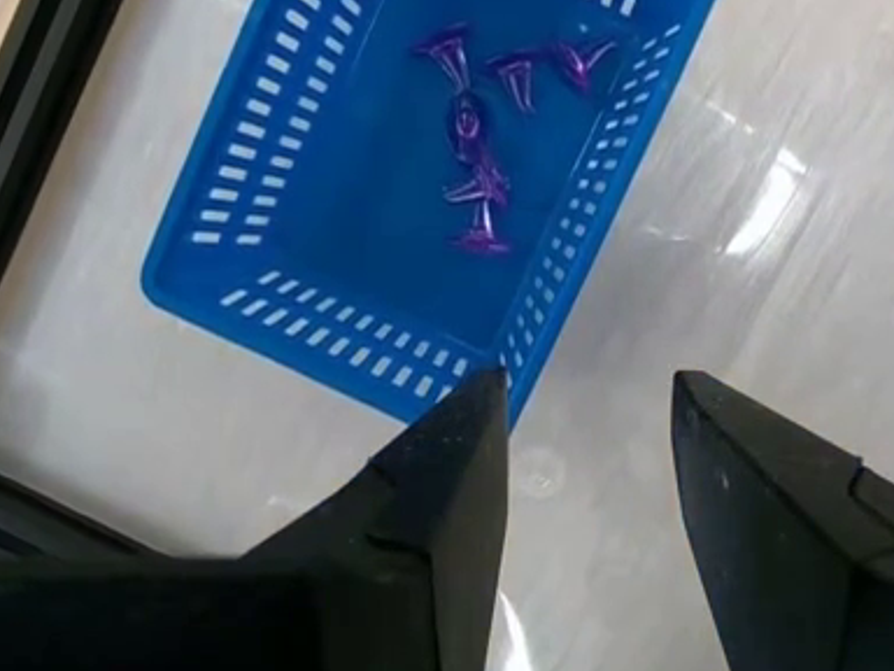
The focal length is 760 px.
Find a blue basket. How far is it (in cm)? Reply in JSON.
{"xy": [308, 287], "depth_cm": 25.5}
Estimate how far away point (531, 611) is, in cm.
27.4
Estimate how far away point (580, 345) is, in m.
0.265
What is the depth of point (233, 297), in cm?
22.5
